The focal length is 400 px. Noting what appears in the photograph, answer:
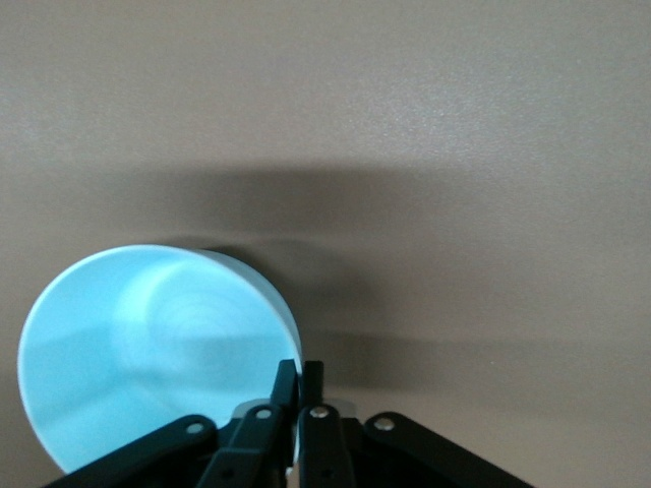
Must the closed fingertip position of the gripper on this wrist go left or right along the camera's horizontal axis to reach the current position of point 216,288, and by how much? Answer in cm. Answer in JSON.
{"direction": "left", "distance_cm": 4.4}

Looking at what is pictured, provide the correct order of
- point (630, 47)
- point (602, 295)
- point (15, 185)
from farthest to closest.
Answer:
1. point (15, 185)
2. point (602, 295)
3. point (630, 47)

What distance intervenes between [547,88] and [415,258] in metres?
0.088

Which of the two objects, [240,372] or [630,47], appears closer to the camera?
[630,47]

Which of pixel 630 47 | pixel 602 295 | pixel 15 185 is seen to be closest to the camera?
pixel 630 47

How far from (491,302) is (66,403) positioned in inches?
7.70

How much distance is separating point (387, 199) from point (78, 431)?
17.0cm

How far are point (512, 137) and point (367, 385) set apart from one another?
0.435 ft

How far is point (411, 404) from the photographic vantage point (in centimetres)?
19.4

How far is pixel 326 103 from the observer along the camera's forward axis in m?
0.170

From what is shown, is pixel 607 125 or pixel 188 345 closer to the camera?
pixel 607 125

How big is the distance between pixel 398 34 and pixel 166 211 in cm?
13.1

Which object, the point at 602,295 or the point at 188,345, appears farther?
the point at 188,345

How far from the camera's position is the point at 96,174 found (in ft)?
0.617

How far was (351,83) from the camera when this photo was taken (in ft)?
0.549

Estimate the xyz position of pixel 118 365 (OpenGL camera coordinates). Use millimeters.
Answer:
(-105, -60, -195)

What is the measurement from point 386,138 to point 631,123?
0.099 m

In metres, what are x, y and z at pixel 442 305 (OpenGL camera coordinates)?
(0.053, -0.028, -0.182)

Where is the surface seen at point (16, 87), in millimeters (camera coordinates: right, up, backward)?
(-147, 74, -184)

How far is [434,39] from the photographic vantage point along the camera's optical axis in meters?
0.160

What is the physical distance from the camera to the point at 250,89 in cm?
17.2

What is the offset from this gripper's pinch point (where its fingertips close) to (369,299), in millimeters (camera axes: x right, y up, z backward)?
(31, 34, -23)

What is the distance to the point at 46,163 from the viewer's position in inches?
7.48

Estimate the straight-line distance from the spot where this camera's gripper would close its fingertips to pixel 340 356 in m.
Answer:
0.036

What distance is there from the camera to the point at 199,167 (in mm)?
182

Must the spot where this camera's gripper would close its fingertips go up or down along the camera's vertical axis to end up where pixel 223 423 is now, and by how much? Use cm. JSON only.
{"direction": "down", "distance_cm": 3.3}

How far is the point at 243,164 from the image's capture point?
0.589 feet
